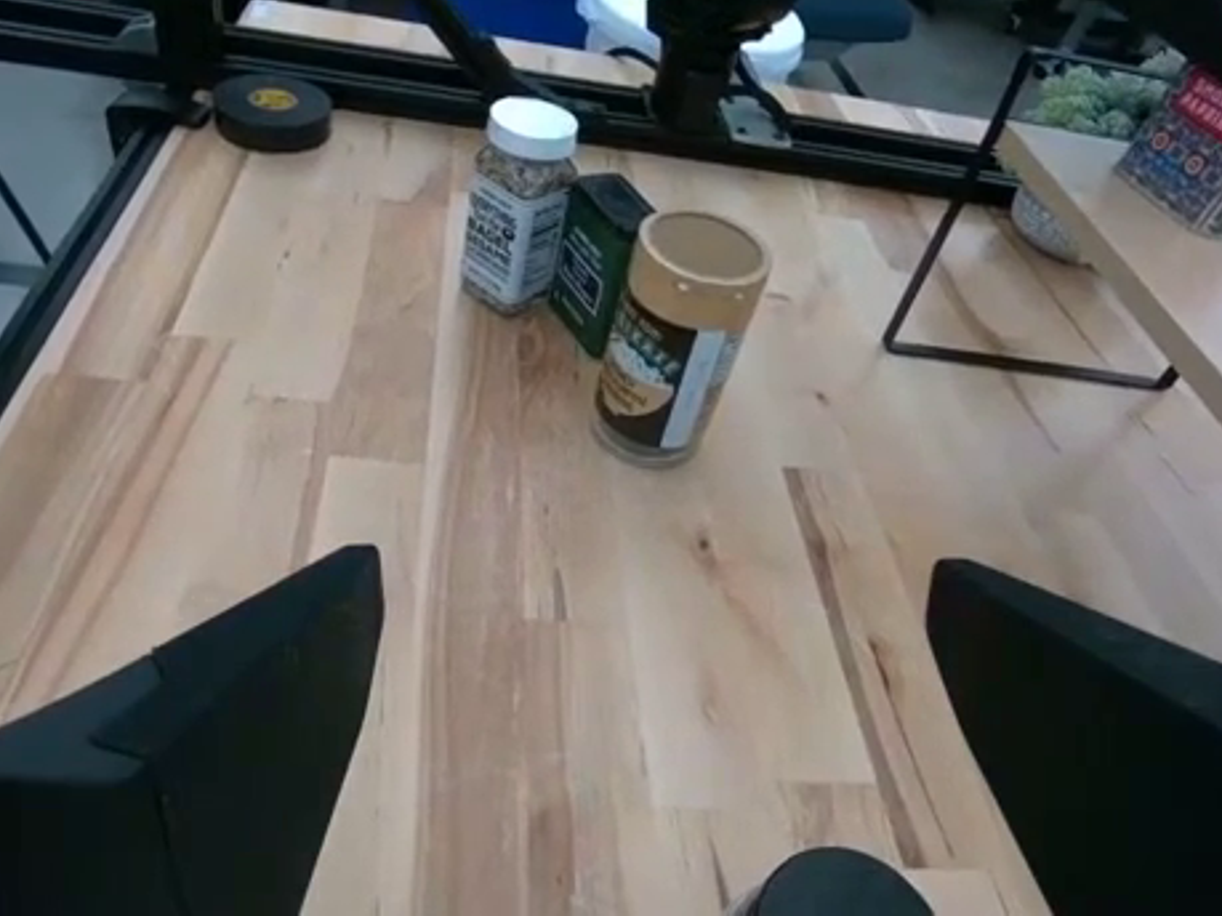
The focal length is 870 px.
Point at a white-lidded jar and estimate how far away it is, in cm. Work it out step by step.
Location: (525, 169)
Edge pixels: (493, 307), (542, 102)
Size in pixels = sqrt((542 - 493)^2 + (307 - 102)^2) = 211 px
True size ≈ 11.2 cm
Distance = focal length * true size / size in pixels = 870 * 11.2 / 211 = 46.2 cm
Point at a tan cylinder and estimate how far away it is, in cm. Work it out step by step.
Location: (701, 259)
Edge pixels: (634, 461), (716, 216)
Size in pixels = sqrt((716 - 634)^2 + (461 - 216)^2) = 258 px
True size ≈ 12.0 cm
Distance = focal length * true size / size in pixels = 870 * 12.0 / 258 = 40.5 cm
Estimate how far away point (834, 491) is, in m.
0.438
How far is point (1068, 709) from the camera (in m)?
0.081
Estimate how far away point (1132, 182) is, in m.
0.409
